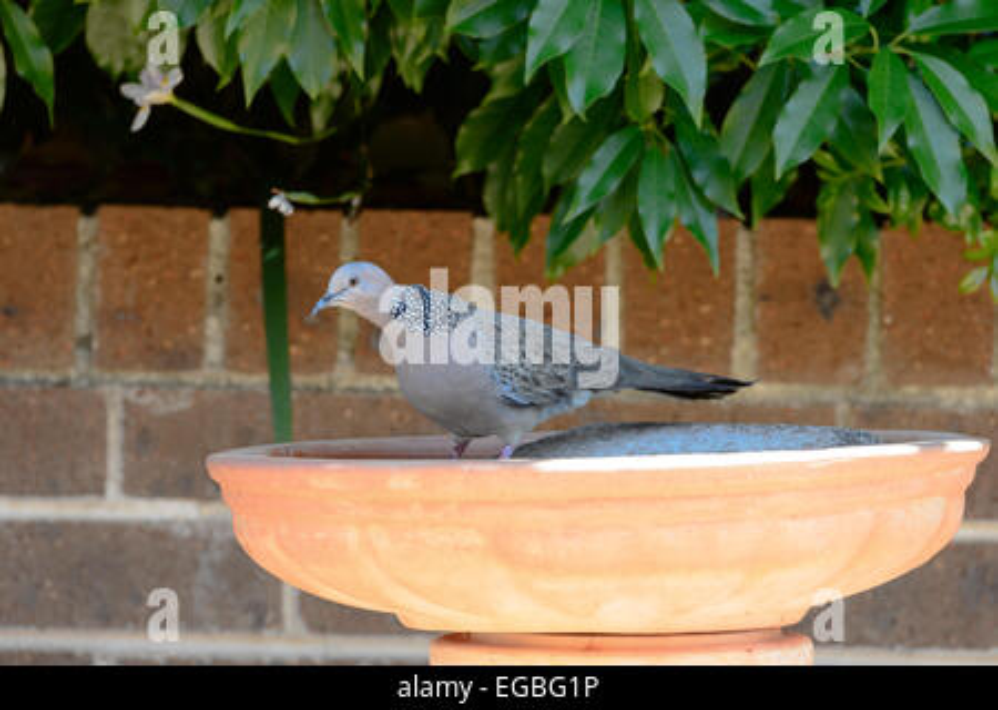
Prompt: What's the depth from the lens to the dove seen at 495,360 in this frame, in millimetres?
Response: Approximately 1353 millimetres.

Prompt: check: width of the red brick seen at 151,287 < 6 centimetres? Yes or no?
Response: No.

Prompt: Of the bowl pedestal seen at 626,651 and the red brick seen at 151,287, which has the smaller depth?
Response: The bowl pedestal.

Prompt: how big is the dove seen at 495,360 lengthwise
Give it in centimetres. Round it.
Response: Approximately 26 centimetres.

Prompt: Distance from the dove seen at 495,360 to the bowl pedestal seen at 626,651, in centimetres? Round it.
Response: Approximately 20 centimetres.

